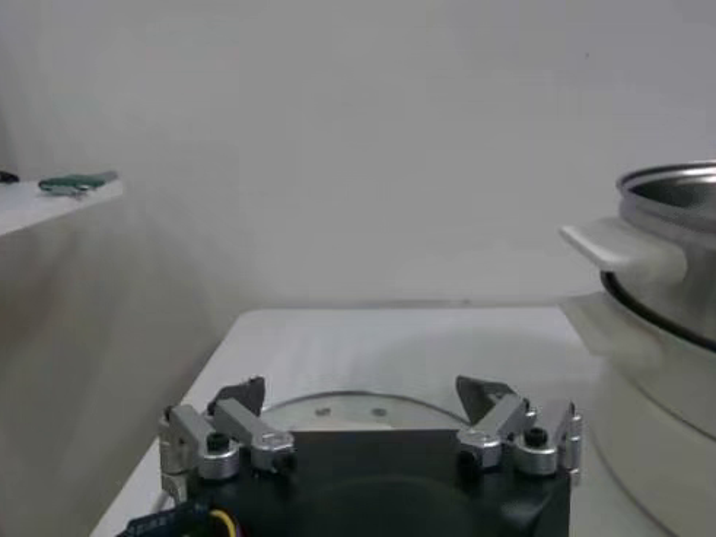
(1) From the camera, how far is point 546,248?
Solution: 66.1 cm
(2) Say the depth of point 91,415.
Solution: 81.5 cm
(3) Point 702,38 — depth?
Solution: 56.7 cm
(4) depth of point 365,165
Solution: 64.9 cm
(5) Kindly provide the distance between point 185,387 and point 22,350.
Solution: 29.4 cm
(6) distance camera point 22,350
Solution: 78.6 cm
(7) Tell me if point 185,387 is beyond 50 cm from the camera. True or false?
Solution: true
